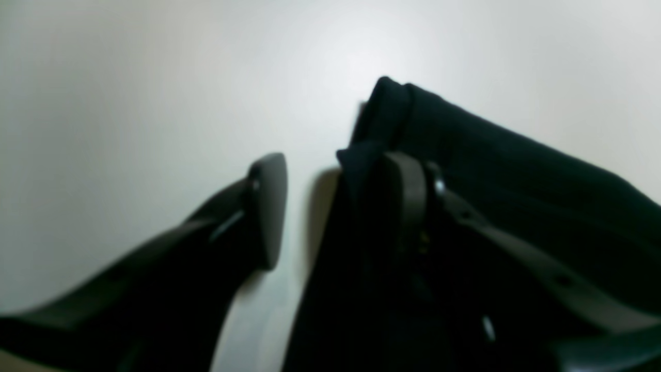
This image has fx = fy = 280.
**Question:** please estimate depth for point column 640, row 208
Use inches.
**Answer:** 5.9in

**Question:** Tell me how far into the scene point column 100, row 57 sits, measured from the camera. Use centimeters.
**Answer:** 11.7cm

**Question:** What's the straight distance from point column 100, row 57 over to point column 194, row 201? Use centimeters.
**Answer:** 7.3cm

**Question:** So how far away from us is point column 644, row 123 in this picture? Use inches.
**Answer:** 6.7in

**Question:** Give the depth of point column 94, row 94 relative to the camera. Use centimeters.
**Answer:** 11.5cm

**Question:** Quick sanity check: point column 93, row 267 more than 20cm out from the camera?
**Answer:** no

